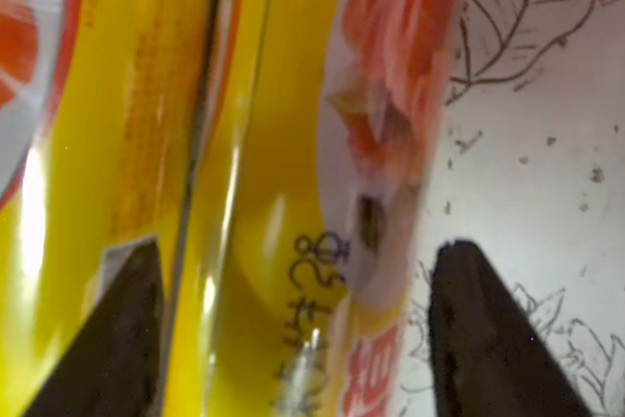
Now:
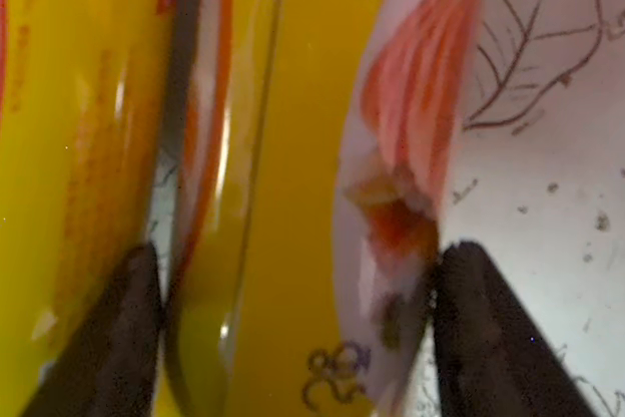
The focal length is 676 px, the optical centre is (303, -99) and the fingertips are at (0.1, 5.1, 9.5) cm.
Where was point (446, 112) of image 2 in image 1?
[424, 44]
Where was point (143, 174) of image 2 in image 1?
[189, 93]
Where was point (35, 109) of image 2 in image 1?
[105, 26]
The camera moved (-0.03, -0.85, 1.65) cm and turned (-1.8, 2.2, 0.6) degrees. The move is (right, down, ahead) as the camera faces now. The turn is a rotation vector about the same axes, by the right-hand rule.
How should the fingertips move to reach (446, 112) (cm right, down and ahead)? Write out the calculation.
In image 1: (424, 44)
Lens distortion: small
Corrected for the turn = (424, 44) rotated by (1.8, -2.2, -0.6) degrees = (398, 20)
Disparity in y = 20 - 112 = -92 px
Pixels from centre = 20 - (-99) = 119 px
Depth = (focal length * move down - pixels from centre * move ahead) / disparity = (676 * (-0.85) - 119 * 1.65) / (-92) = (-574.6 - 196.35) / (-92) = -770.95 / (-92) = 8.4 cm
Right of the camera ~ 1.8 cm
Down from the camera ~ 2.4 cm
Offset = (right, down, depth) - fingertips = (1.8, 2.4, 8.4) - (0.1, 5.1, 9.5) = (1.7, -2.7, -1.1) cm
Would closing now pinch that exact spot? no
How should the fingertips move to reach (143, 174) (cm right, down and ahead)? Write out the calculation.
In image 1: (189, 93)
Lens distortion: small
Corrected for the turn = (189, 93) rotated by (1.8, -2.2, -0.6) degrees = (165, 73)
Disparity in y = 73 - 174 = -101 px
Pixels from centre = 73 - (-99) = 172 px
Depth = (focal length * move down - pixels from centre * move ahead) / disparity = (676 * (-0.85) - 172 * 1.65) / (-101) = (-574.6 - 283.8) / (-101) = -858.4 / (-101) = 8.5 cm
Right of the camera ~ -2.0 cm
Down from the camera ~ 3.2 cm
Offset = (right, down, depth) - fingertips = (-2.0, 3.2, 8.5) - (0.1, 5.1, 9.5) = (-2.1, -1.9, -1.0) cm
Would closing now pinch that exact spot? no
